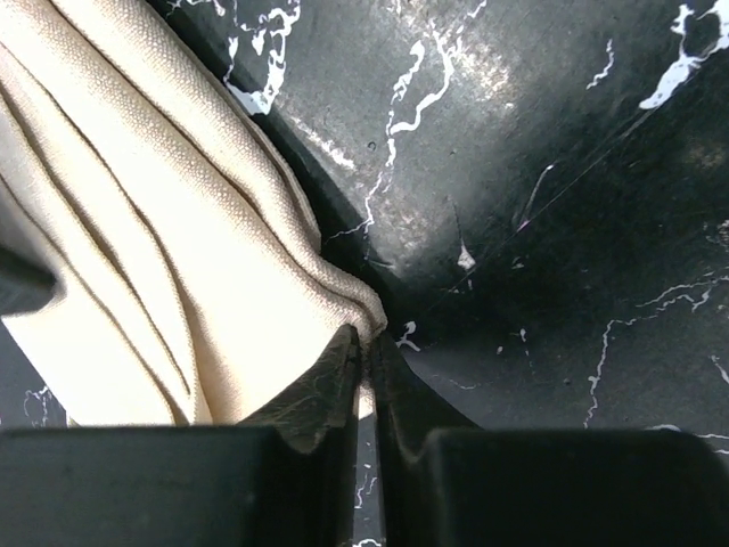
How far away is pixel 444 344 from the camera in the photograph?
0.14 meters

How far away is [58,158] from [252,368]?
0.319ft

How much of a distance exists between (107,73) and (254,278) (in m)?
0.07

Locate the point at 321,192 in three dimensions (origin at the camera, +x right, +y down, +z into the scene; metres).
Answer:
(-0.012, -0.023, 0.140)

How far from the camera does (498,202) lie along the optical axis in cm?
11.9

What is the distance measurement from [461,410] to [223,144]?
0.344ft

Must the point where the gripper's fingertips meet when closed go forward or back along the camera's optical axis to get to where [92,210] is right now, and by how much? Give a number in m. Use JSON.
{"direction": "forward", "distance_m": 0.023}

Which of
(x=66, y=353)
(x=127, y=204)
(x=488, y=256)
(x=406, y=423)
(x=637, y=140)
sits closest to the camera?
(x=406, y=423)

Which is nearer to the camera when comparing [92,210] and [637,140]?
[637,140]

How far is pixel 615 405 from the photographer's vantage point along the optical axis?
0.13m

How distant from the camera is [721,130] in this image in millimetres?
94

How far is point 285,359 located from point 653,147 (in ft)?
0.40

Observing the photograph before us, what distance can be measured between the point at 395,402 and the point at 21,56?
151mm

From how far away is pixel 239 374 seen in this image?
180 millimetres

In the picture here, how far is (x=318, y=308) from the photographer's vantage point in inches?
5.67

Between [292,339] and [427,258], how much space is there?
0.05m

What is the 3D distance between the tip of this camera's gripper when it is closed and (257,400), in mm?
59

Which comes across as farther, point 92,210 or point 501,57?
point 92,210

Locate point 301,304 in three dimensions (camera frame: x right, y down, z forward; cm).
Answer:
(-1.9, 0.9, 14.7)

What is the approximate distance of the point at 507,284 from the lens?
0.13 meters

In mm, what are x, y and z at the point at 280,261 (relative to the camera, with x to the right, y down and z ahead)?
(-24, -3, 142)

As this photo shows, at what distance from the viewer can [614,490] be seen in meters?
0.03

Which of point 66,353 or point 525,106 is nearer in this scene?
point 525,106

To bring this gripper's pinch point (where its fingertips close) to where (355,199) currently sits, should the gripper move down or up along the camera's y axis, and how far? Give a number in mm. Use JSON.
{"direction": "up", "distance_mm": 39}

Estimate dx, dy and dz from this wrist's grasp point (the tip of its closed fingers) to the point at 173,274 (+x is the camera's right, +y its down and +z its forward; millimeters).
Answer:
(-66, -19, 20)

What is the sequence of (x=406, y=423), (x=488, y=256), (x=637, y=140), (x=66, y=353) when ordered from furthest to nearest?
(x=66, y=353) > (x=488, y=256) > (x=637, y=140) > (x=406, y=423)

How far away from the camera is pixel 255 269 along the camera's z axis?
148mm
